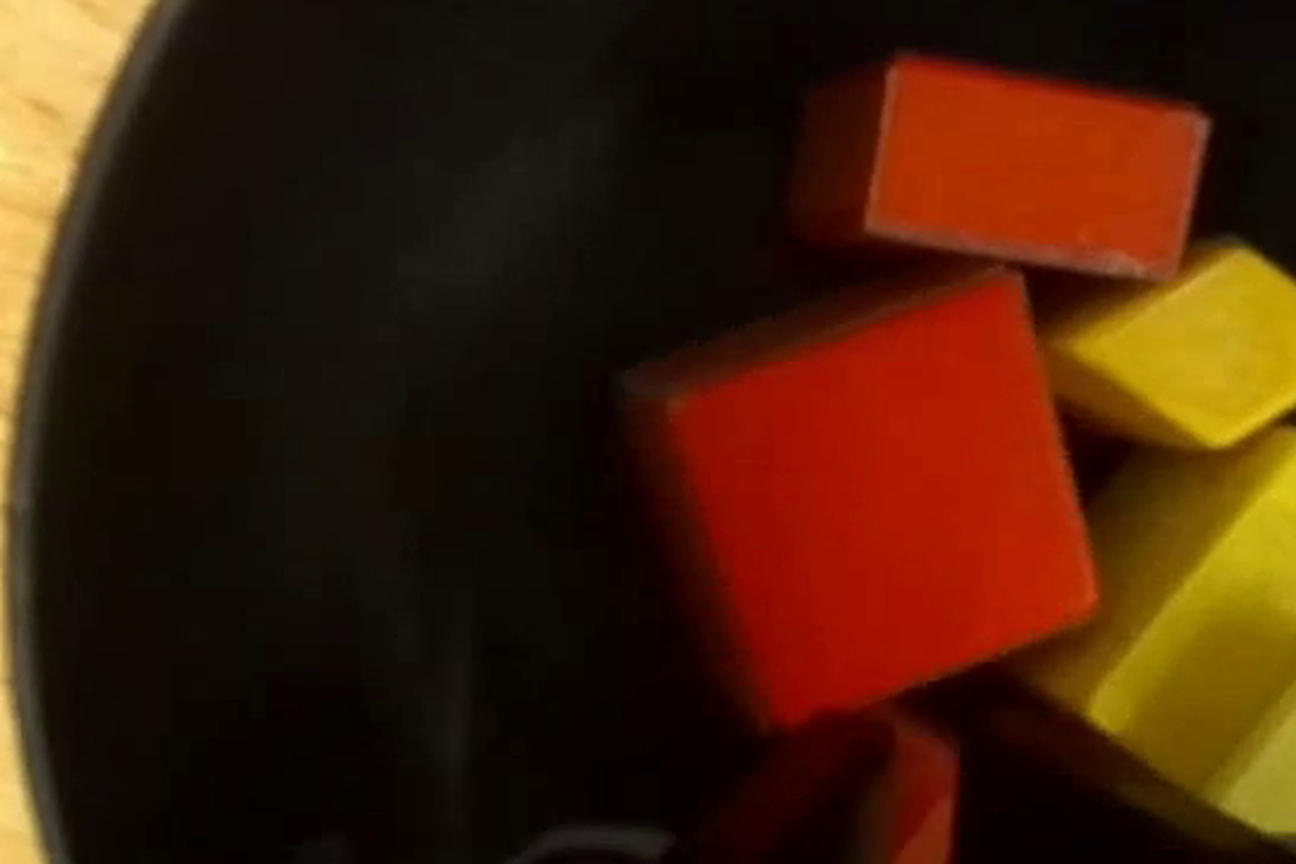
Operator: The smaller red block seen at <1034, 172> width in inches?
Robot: 0.7
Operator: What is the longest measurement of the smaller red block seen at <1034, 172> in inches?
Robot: 1.5
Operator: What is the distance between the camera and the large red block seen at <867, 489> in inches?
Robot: 6.3
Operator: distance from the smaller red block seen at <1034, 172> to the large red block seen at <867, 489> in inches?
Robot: 1.3
